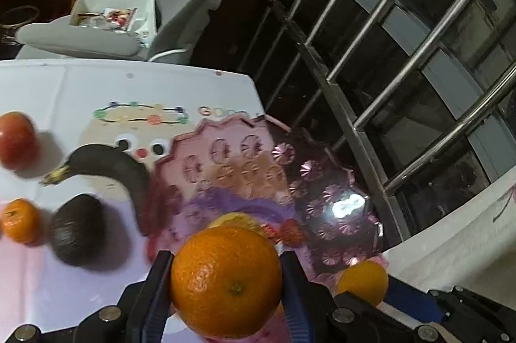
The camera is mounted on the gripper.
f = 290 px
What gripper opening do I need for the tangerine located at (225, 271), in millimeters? 41
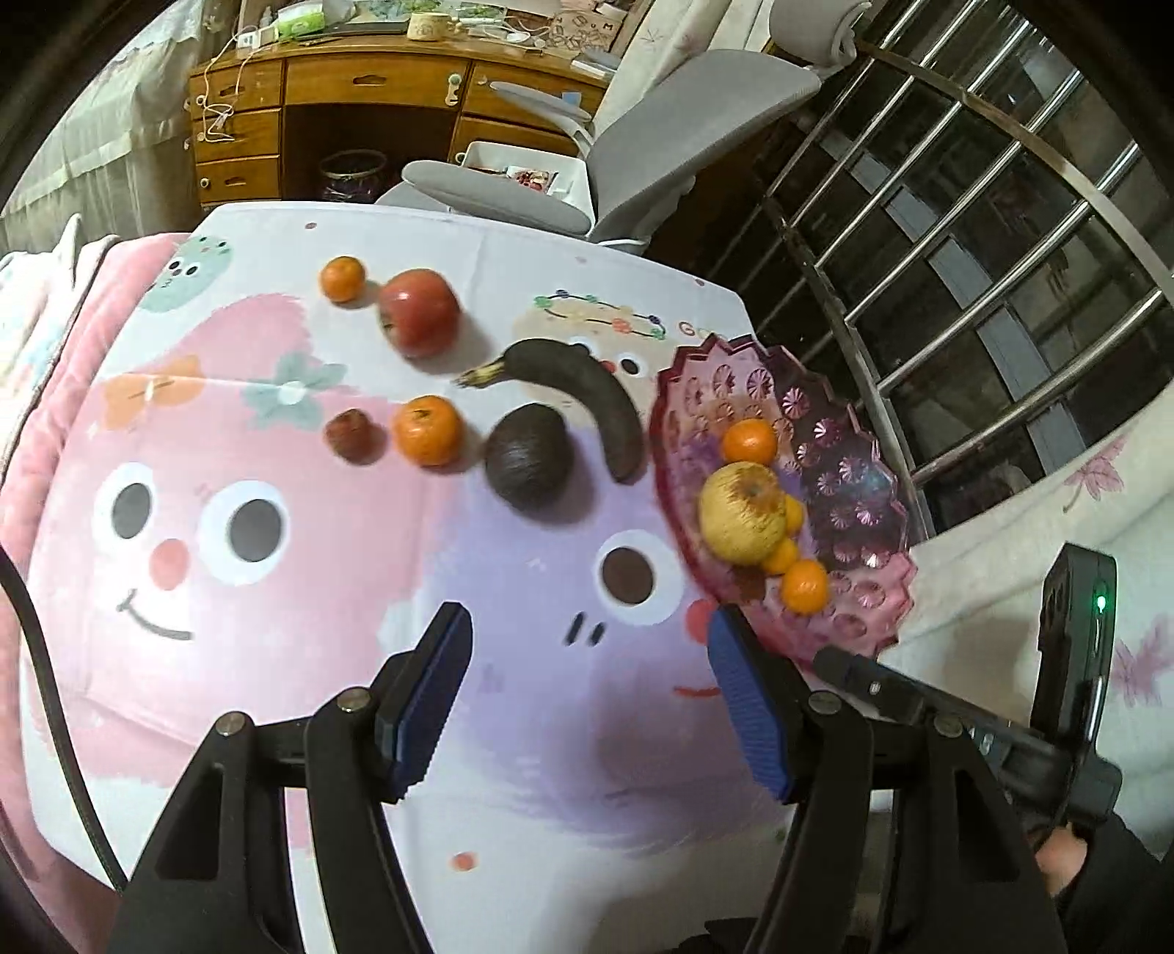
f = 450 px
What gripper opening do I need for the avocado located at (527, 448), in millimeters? 54
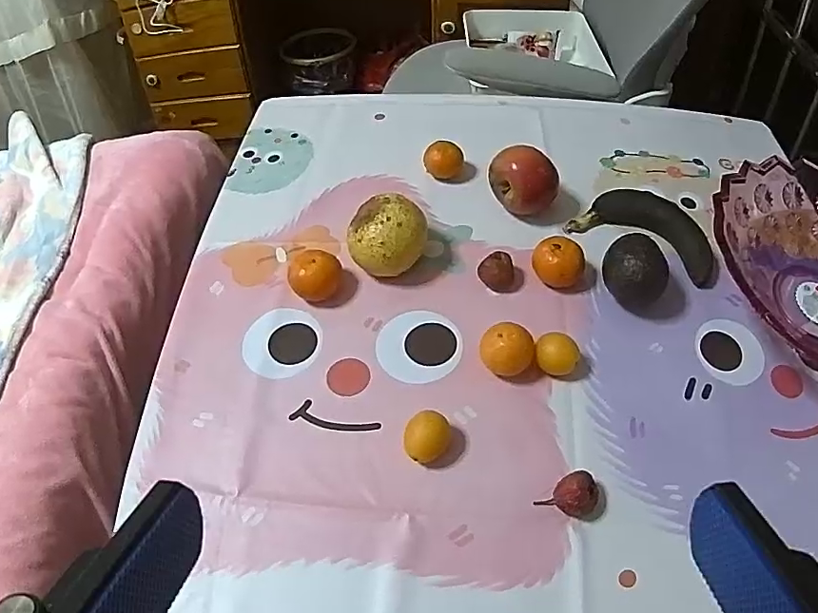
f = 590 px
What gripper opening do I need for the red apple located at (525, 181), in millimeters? 59
